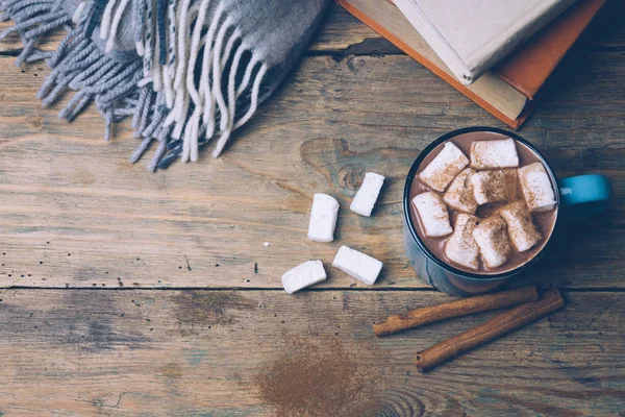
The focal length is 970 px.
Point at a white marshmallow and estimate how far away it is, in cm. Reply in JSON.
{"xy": [464, 242], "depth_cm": 49.8}
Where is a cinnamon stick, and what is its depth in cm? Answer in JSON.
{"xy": [456, 309], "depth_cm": 56.8}
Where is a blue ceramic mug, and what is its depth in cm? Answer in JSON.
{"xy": [474, 284], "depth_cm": 53.3}
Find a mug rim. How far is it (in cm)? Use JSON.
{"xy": [415, 230], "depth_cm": 50.7}
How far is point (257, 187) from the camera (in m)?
0.592
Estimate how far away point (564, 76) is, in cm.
59.3
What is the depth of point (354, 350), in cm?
57.7
